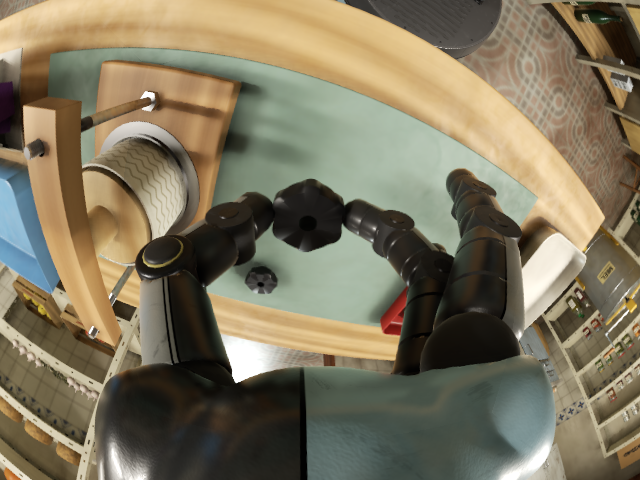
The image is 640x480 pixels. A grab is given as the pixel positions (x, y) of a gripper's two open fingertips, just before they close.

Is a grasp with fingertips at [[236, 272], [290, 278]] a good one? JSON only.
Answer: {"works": true}

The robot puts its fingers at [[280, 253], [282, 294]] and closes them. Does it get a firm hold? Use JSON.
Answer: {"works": false, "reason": "slips"}

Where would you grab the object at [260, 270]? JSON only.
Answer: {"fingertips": [[240, 269], [285, 279]]}

